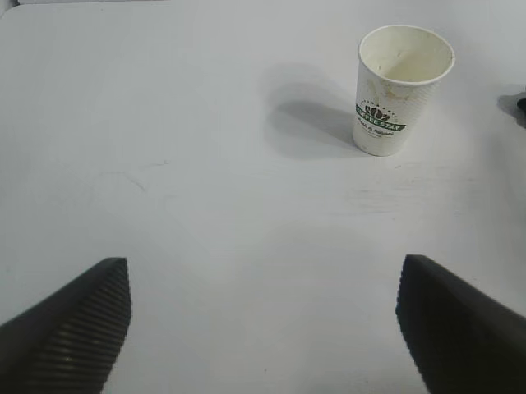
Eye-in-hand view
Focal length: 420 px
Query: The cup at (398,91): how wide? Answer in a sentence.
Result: I'd estimate 7.8 cm.
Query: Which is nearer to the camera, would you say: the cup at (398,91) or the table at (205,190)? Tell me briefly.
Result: The cup, by the look of it.
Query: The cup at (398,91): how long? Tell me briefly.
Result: About 12.6 cm, I think.
